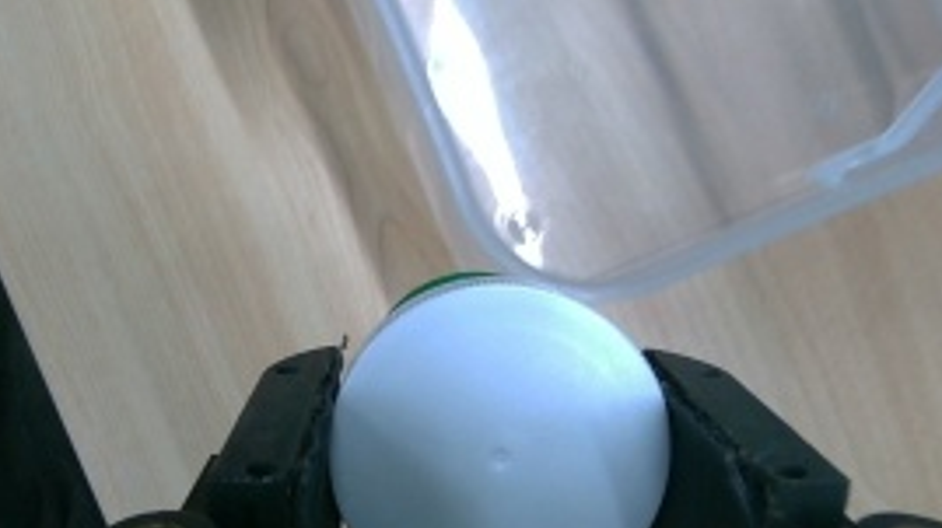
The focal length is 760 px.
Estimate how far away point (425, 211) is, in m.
0.274
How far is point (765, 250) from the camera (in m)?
0.278
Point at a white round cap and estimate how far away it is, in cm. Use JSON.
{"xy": [495, 449], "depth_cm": 8.6}
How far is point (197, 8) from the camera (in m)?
0.271
